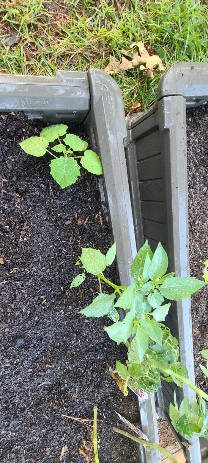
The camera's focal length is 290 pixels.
Operator: What is the distance between the leaf with hole located at column 64, row 171 and the dry brown leaf located at column 118, row 65, measured point to point?
Robot: about 19.3 inches
Operator: If you measured straight from the plant tag located at column 133, row 427 to the broad green leaf located at column 142, row 341 with a ruler, what would you get?
Robot: about 16.7 inches
Operator: Depth check: is the broad green leaf located at column 142, row 341 in front of the plant tag located at column 133, row 427 from the camera's point of view? Return a boolean.
Robot: true
Operator: distance from the spot at pixel column 3, row 63 to the spot at pixel column 27, row 217?
Robot: about 18.2 inches
